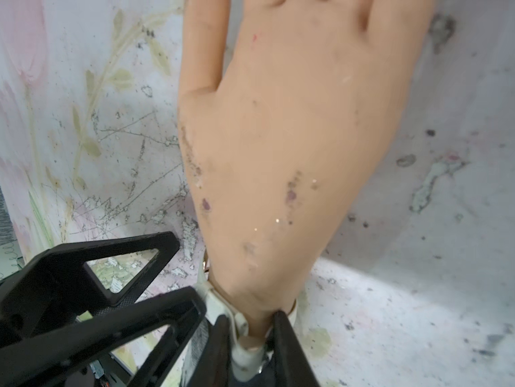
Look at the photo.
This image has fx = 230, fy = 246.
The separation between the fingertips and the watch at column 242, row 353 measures 1.0 centimeters.
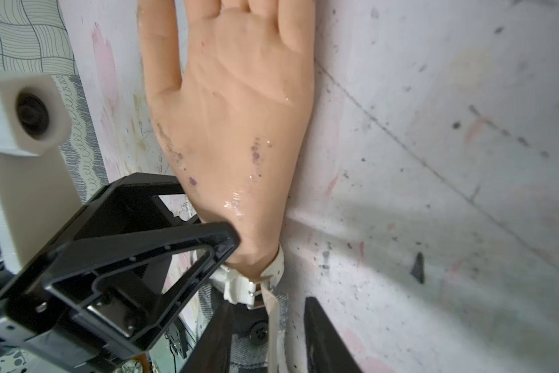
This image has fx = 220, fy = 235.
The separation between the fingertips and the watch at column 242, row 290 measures 3.7 centimeters.
